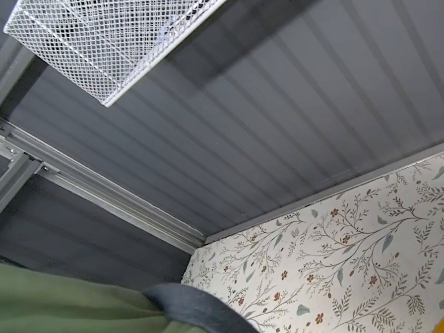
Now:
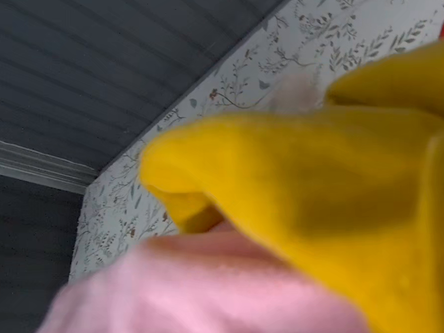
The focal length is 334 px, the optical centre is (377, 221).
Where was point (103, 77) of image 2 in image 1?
[250, 179]
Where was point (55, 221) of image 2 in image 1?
[164, 272]
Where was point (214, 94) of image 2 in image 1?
[334, 212]
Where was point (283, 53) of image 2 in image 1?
[401, 202]
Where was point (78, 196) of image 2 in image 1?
[187, 255]
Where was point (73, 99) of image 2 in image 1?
[219, 188]
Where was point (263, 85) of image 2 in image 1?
[380, 220]
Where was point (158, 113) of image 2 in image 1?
[274, 208]
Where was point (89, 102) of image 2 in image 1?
[229, 192]
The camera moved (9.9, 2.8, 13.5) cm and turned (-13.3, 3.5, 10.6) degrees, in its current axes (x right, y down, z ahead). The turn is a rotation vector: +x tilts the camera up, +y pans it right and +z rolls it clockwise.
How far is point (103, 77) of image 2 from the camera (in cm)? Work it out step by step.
In image 1: (250, 179)
Lens distortion: small, but non-square pixels can throw off triangulation
Depth ≈ 54.3 cm
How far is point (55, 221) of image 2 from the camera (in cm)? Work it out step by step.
In image 1: (164, 272)
Lens distortion: small
Without the rotation = (164, 272) rotated by (13.3, -3.5, -10.6) degrees = (146, 236)
Disparity in x = 146 − 55 = 91 px
Pixels from centre = 146 − 377 = -231 px
Depth = (focal length × move right − pixels from centre × move ahead) ÷ disparity = (334 × 9.9 − (-231) × 13.5) ÷ 91 = (3306.6 − (-3118.5)) ÷ 91 = 6425.1 ÷ 91 = 70.6 cm
